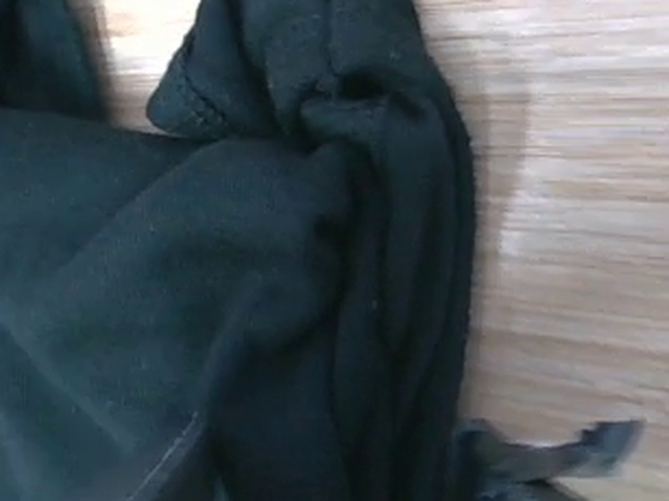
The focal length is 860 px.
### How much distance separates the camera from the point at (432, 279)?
13.9 centimeters

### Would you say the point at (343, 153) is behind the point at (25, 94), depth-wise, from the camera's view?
No

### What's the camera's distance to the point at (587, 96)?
12.5 centimeters

